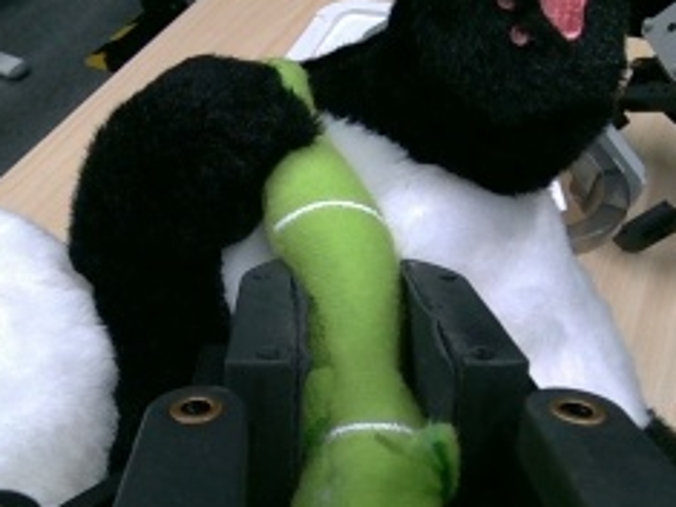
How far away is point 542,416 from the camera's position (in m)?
0.070

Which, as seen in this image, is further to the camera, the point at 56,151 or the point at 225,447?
the point at 56,151

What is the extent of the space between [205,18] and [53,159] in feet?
0.772

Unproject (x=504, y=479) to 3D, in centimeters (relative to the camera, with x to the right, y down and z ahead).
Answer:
(2.0, 2.8, 7.7)

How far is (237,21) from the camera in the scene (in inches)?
25.60

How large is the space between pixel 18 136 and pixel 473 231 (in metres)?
1.758

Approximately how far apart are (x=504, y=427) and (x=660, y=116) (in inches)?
19.74

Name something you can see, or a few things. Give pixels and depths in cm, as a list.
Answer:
- green bamboo stalk [343,269]: 9.4 cm

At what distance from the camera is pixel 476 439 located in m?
0.076

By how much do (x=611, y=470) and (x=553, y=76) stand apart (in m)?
0.065

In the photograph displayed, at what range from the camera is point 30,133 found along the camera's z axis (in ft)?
5.319

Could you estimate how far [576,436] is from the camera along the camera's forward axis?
0.067 m

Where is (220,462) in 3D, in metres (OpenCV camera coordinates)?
(-0.012, 0.021, 0.060)

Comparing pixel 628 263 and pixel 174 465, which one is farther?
pixel 628 263

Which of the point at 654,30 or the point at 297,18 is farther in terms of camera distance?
the point at 297,18

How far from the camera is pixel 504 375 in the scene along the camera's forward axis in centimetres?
7.4

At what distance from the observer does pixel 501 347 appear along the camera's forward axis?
77mm

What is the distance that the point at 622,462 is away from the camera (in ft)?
0.206
